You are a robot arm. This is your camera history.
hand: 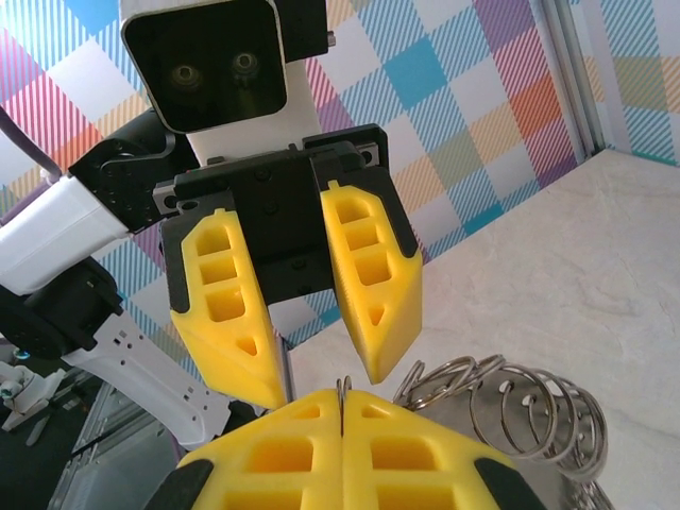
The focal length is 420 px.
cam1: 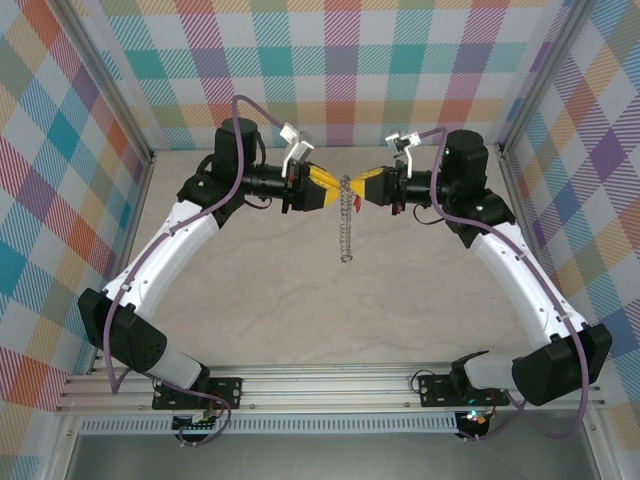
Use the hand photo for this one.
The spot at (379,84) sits 70 cm from the camera.
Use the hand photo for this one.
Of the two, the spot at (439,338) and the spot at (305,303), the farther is the spot at (305,303).
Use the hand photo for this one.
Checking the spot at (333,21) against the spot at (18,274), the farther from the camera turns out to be the spot at (333,21).
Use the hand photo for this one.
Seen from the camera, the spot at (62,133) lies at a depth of 64 cm.
